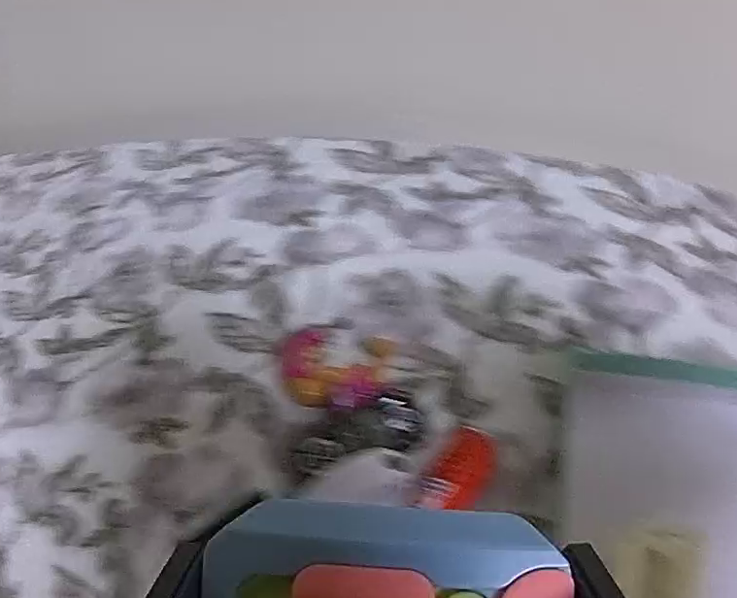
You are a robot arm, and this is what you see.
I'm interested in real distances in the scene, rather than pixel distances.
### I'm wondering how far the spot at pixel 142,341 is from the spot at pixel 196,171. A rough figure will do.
The distance of the spot at pixel 196,171 from the spot at pixel 142,341 is about 21 cm.

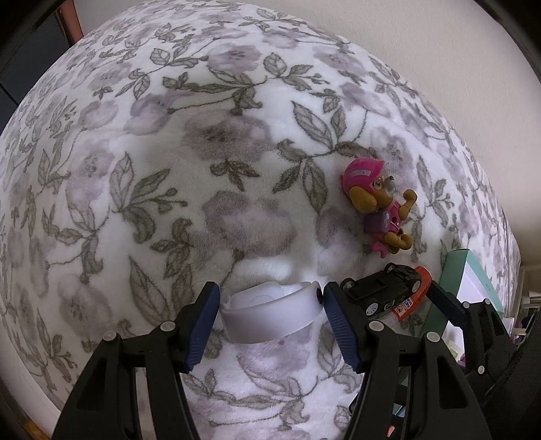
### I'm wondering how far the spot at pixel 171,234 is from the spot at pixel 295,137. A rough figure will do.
The distance of the spot at pixel 295,137 from the spot at pixel 171,234 is about 13 cm.

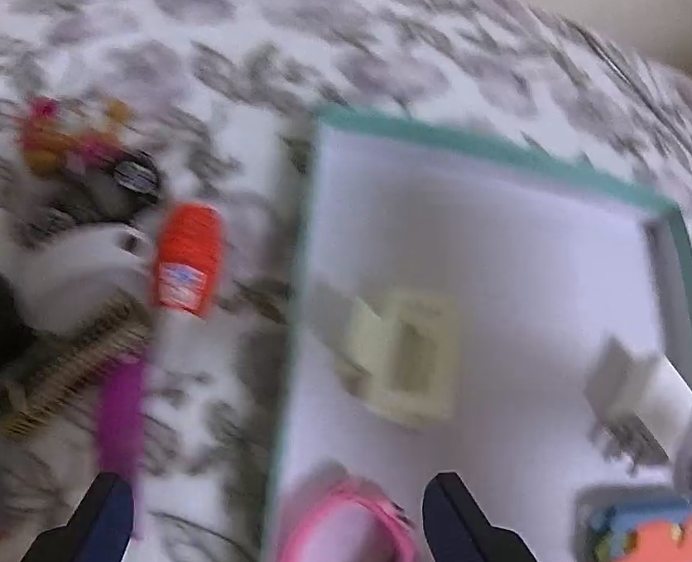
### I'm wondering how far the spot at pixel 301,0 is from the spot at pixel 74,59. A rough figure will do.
The distance of the spot at pixel 74,59 from the spot at pixel 301,0 is about 16 cm.

